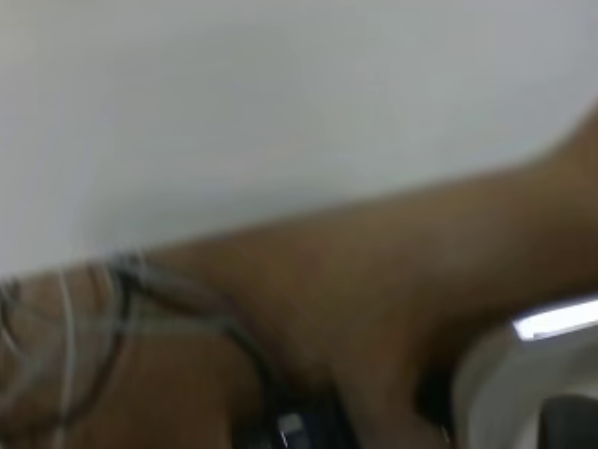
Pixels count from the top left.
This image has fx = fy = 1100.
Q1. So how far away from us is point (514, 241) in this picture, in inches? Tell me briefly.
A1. About 52.7 inches from the camera.

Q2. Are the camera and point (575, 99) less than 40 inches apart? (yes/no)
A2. yes

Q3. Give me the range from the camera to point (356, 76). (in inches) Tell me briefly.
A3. Approximately 16.6 inches.

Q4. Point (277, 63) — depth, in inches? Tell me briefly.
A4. 16.6 inches.

